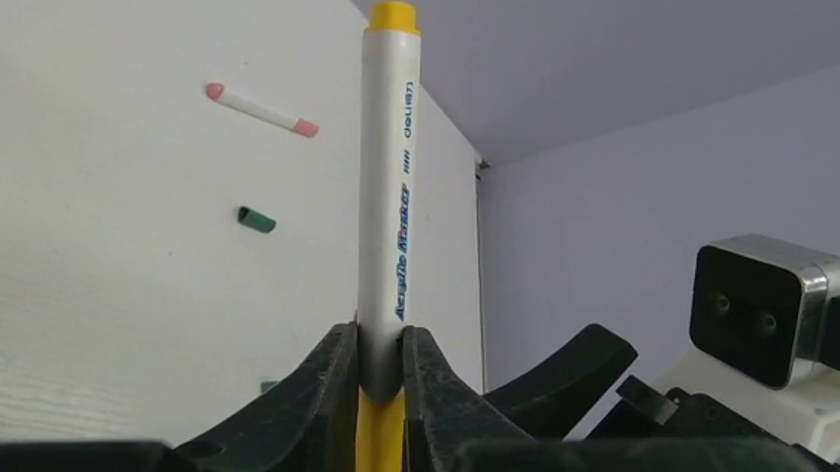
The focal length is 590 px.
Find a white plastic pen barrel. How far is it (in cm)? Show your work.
Pixel: (392, 39)
Edges: (359, 252), (410, 253)
Size in pixels = sqrt((410 - 359)^2 + (253 - 252)^2) = 51 px
True size: about 1.2 cm
Distance = focal length * true size / size in pixels = 590 * 1.2 / 51 = 13.9 cm
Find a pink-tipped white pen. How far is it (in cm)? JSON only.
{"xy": [218, 94], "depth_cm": 43.9}
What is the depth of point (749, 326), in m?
0.192
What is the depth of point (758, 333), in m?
0.189
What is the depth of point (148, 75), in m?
0.392
